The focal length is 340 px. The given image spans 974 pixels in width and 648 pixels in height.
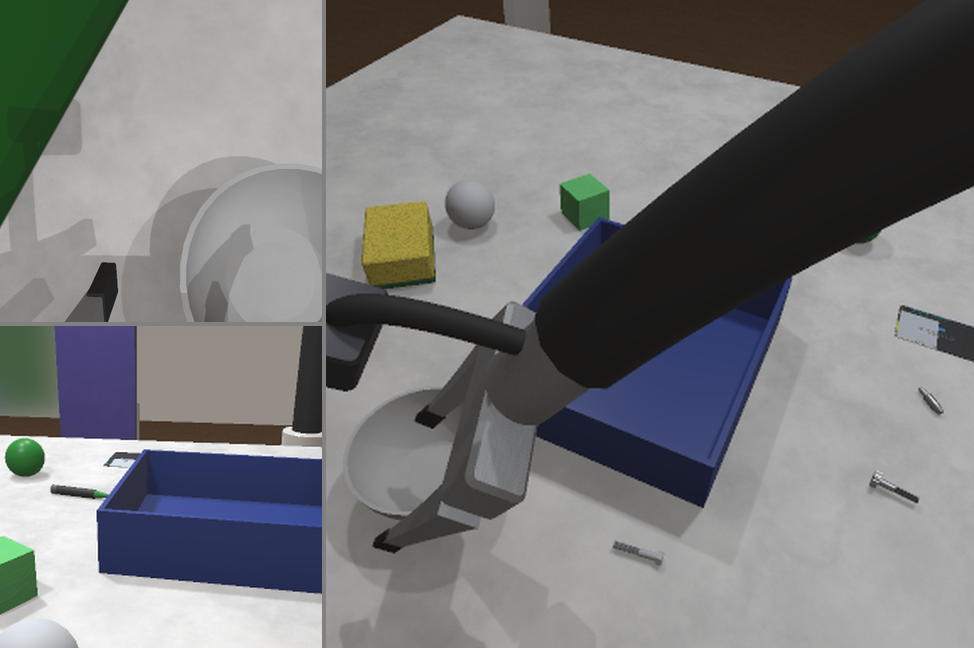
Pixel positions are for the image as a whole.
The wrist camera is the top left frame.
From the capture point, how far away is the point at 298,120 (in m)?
0.238

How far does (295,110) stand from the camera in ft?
0.789

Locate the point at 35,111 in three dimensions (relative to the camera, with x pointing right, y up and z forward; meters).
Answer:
(-0.176, 0.070, 0.498)

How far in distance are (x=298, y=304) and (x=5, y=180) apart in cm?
41.9

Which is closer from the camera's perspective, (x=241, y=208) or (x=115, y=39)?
(x=241, y=208)

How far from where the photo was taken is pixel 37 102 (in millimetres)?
493

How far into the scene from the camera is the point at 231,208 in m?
0.195

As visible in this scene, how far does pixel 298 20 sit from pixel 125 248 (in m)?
0.218

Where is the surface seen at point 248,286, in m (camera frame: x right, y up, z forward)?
(0.051, -0.073, 0.198)

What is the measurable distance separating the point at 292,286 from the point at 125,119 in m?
0.153

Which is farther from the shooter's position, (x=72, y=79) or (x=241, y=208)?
(x=72, y=79)

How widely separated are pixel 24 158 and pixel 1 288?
0.326 meters

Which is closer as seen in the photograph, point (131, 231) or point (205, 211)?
point (205, 211)

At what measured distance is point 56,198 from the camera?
0.229 metres

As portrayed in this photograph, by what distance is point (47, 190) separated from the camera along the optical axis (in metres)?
0.232

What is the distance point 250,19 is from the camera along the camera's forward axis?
0.271 m

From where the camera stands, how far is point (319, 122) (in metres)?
0.236
